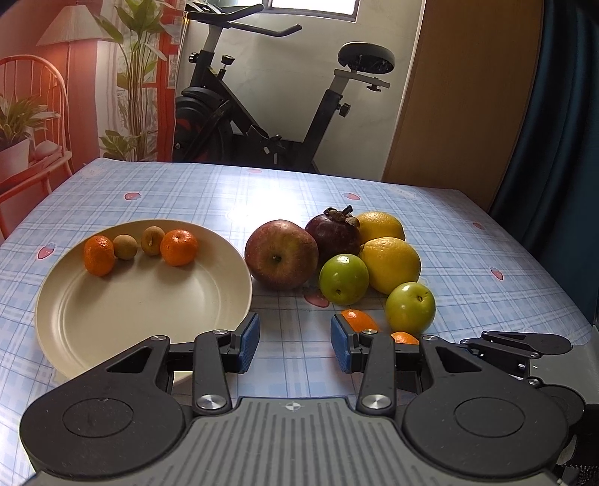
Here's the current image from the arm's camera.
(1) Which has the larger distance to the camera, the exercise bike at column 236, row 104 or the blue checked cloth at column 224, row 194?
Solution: the exercise bike
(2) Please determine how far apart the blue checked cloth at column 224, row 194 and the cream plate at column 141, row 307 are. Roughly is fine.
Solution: 232 millimetres
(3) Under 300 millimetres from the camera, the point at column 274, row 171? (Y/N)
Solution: N
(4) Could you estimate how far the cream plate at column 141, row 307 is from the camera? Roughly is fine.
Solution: 211 millimetres
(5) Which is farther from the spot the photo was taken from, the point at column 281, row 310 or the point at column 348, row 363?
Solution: the point at column 281, row 310
